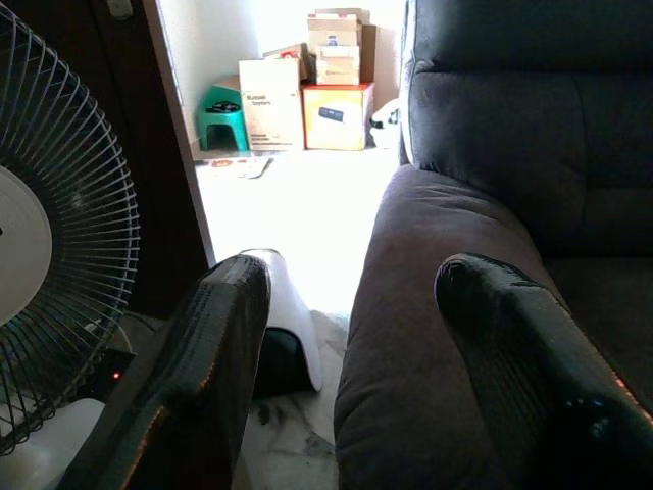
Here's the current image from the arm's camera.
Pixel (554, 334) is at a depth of 6cm.
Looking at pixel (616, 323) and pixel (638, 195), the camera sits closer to pixel (616, 323).
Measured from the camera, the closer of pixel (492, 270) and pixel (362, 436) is pixel (492, 270).
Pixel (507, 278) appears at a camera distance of 8cm.
